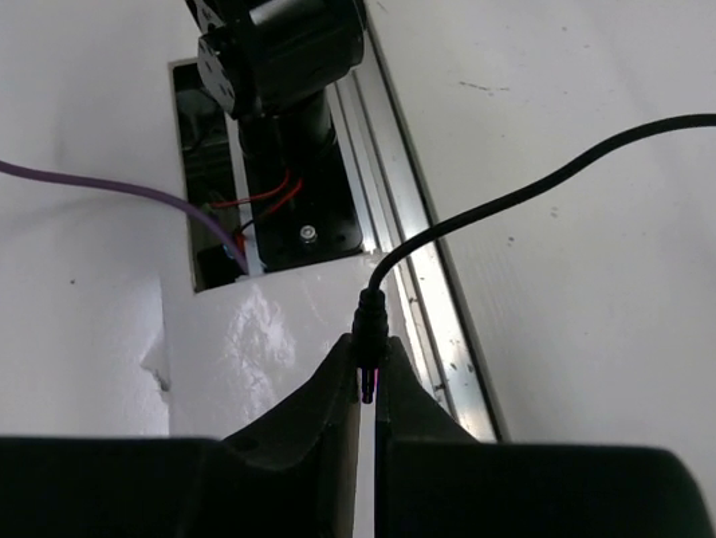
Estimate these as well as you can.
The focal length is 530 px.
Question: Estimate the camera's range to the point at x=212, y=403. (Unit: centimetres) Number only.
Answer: 31.7

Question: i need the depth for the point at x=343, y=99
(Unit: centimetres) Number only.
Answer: 42.4

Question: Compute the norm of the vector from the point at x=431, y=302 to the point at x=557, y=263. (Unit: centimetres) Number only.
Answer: 9.2

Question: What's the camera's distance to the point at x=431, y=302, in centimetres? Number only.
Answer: 34.6

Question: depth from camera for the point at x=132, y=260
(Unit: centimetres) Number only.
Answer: 36.2

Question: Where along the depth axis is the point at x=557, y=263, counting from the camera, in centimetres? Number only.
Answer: 35.3

